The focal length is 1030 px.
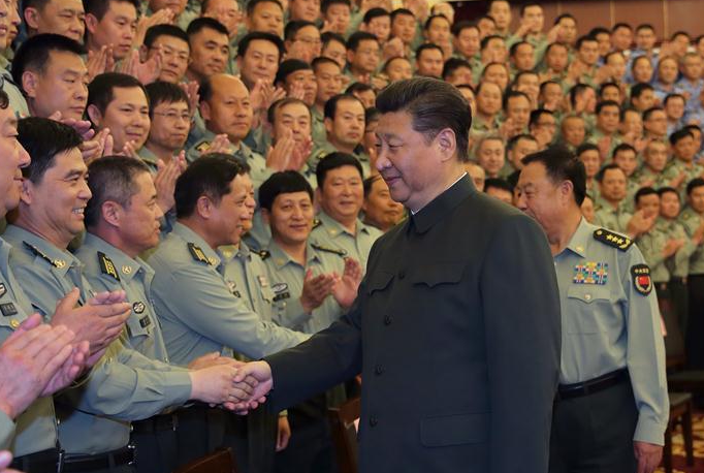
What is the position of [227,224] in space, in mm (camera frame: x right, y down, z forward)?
(-363, -35, 3001)

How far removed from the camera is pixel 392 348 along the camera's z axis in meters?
2.05

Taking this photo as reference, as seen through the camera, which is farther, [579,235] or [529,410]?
[579,235]

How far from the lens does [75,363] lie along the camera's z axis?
171 centimetres

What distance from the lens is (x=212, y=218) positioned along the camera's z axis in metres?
3.00

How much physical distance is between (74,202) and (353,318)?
69 centimetres

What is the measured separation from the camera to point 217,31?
4.77 meters

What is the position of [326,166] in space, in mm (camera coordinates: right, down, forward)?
(-98, -270, 3991)

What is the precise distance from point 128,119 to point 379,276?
1.39 m

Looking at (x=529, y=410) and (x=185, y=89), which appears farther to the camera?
(x=185, y=89)

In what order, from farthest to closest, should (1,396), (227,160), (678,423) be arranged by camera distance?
1. (678,423)
2. (227,160)
3. (1,396)

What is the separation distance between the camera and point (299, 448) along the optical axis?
330 centimetres

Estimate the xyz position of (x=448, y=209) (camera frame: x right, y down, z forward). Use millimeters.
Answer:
(200, -56, 2125)

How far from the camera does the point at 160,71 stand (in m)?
4.14

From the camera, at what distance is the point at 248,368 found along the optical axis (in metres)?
2.35

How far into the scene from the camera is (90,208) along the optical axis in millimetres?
2616

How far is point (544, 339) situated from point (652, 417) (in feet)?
3.41

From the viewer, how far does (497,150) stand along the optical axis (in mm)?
5817

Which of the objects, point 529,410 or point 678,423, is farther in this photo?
point 678,423

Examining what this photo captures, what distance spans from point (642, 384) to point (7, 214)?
1.75 meters

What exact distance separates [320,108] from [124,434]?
11.4 feet

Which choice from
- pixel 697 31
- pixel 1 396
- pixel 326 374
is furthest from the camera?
pixel 697 31

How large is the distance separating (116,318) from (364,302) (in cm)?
57
